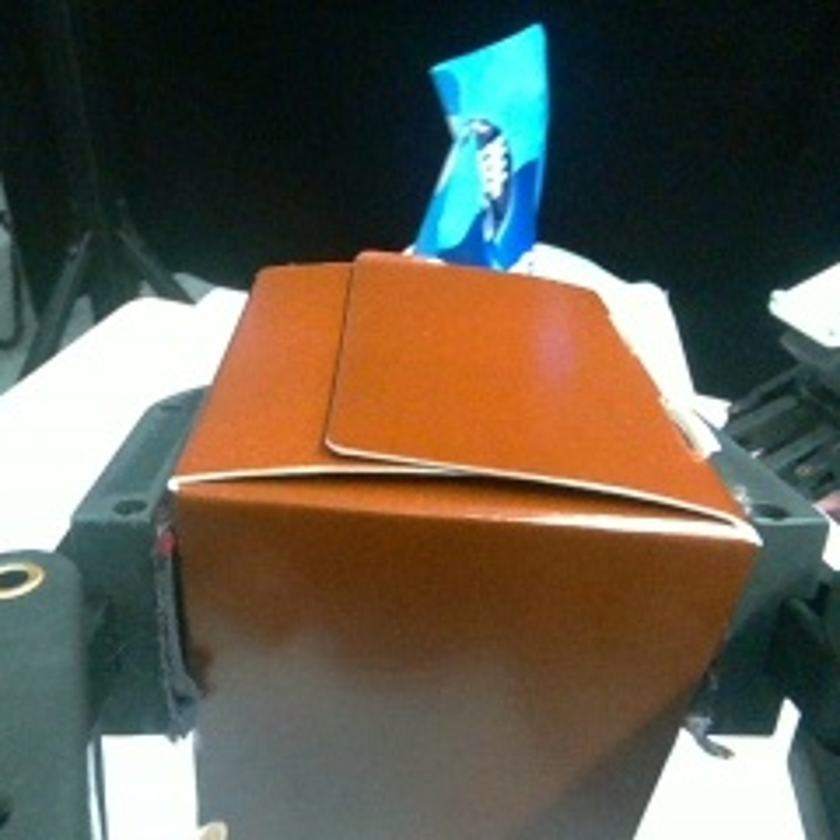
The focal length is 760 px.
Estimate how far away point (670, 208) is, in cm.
111.2
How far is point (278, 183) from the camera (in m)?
1.386
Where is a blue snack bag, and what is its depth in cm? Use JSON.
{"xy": [481, 229], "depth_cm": 29.1}
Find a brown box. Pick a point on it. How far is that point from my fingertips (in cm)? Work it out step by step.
Where the fingertips would meet: at (410, 434), depth ≈ 11.2 cm
Brown box: at (470, 537), depth ≈ 6.9 cm
Ahead = object depth - fingertip depth = 6.9 - 11.2 = -4.3 cm
Right of the fingertips ≈ 0.2 cm
Down from the fingertips ≈ 0.9 cm
Straight-line distance = √(ahead² + right² + down²) = √((-4.3)² + 0.2² + 0.9²) = 4.4 cm
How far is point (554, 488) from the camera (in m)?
0.072
